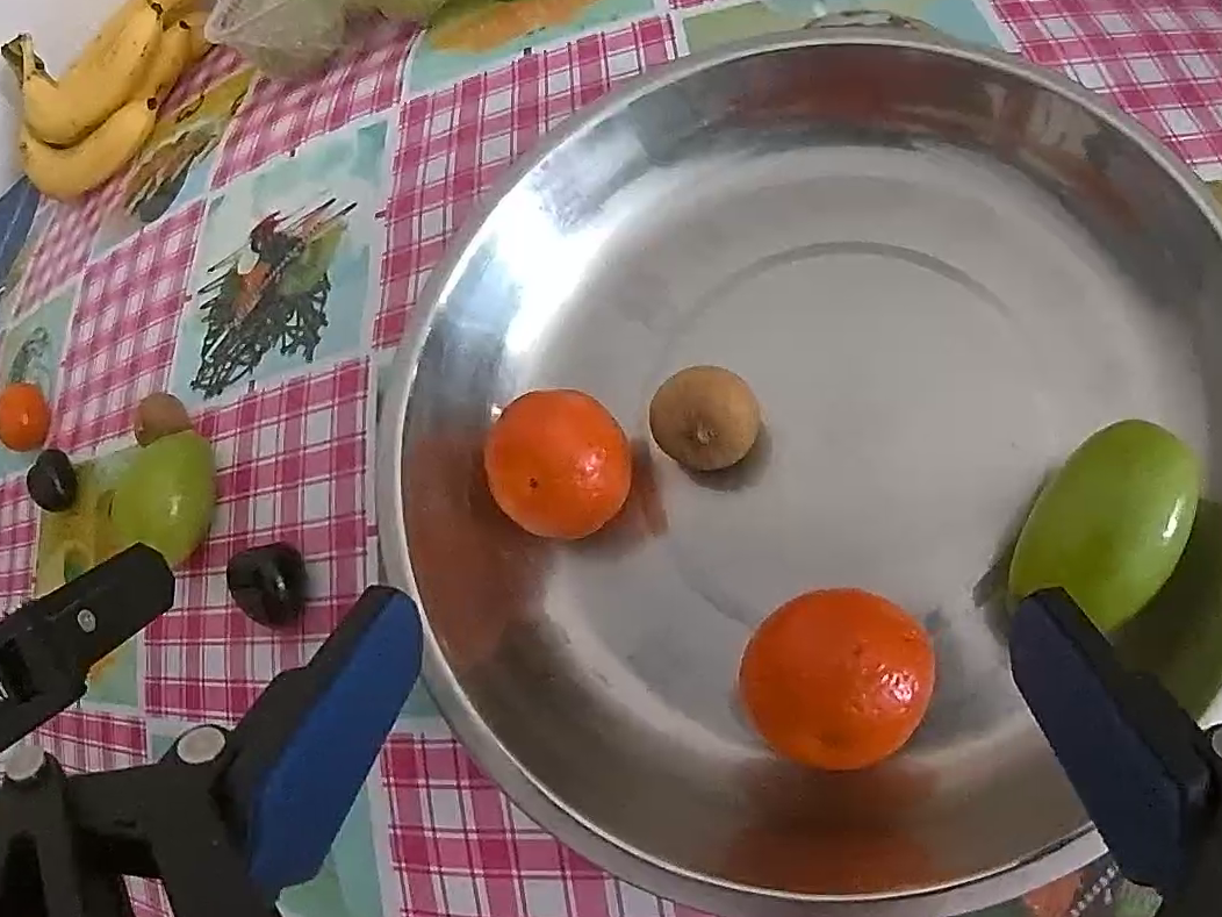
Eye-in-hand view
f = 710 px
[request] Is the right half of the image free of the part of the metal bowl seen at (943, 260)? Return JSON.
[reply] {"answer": "no"}
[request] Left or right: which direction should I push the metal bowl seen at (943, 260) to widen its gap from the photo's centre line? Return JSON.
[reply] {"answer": "right"}
